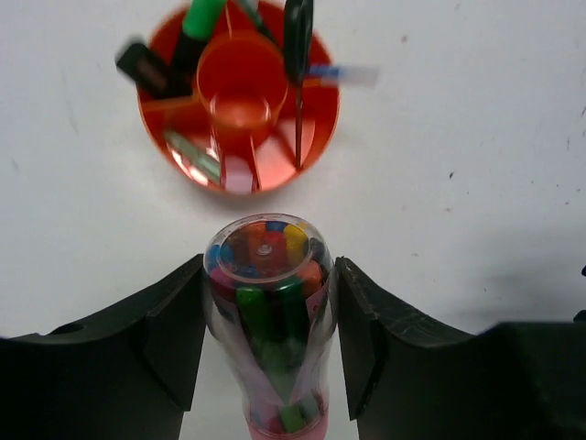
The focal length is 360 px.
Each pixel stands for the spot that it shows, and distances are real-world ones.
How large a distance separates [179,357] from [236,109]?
24.0 cm

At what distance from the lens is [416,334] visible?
7.0cm

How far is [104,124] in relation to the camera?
34.1 cm

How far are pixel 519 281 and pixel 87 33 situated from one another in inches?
20.54

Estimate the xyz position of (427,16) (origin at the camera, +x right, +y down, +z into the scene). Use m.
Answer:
(0.153, -0.225, 0.386)

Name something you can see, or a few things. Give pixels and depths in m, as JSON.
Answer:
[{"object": "scissors", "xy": [298, 46], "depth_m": 0.215}, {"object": "green marker", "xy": [197, 27], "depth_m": 0.256}, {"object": "highlighter", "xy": [145, 67], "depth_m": 0.232}, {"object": "bench", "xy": [476, 183], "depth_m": 0.397}, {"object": "chunky pen", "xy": [271, 311], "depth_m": 0.114}, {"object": "round orange organiser", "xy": [240, 91], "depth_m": 0.296}]

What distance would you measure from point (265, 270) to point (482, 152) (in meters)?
0.371

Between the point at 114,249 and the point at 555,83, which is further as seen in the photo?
the point at 555,83

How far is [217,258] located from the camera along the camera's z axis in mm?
127

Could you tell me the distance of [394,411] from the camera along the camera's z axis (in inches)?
2.66

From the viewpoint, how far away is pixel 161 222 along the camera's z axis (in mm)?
349

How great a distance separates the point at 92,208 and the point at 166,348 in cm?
29.2

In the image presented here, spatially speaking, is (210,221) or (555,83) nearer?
(210,221)

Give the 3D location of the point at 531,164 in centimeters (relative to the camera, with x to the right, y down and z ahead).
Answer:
(28.0, -6.7, 40.6)

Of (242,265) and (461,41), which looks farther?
(461,41)

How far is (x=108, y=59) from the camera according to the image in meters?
0.341

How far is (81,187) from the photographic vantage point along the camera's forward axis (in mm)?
338

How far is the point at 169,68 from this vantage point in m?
0.251
